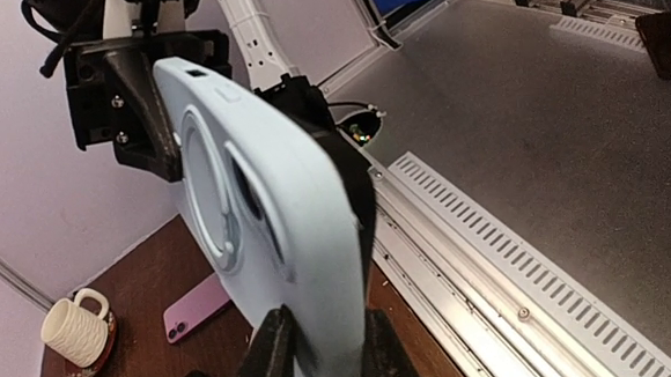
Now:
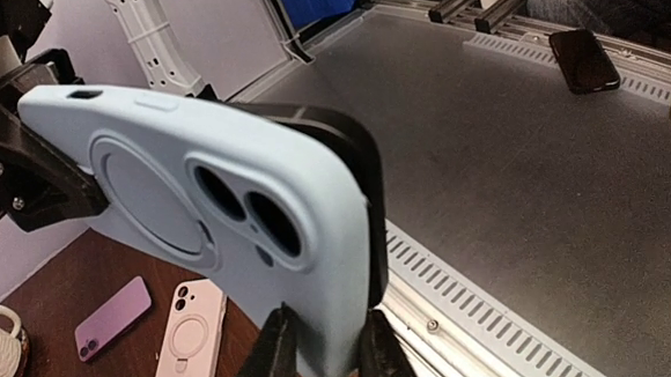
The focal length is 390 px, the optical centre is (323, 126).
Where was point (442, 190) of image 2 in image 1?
[534, 177]
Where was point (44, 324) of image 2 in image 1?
[132, 306]
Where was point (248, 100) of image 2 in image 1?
[337, 86]
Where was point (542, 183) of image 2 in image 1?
[631, 171]
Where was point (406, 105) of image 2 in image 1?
[497, 91]
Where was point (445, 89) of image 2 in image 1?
[535, 75]
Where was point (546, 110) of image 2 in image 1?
[635, 96]
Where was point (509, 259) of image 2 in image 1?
[599, 248]
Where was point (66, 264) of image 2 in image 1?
[155, 249]
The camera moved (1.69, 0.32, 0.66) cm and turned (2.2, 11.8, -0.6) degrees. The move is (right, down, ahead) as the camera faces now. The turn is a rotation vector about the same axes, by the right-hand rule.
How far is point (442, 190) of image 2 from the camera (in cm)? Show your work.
Match in image 1: (534, 177)
Lens distortion: too large to triangulate
Depth: about 41.9 cm
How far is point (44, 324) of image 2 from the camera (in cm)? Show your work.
Match in image 1: (132, 306)
Lens distortion: too large to triangulate
Depth: about 47.4 cm
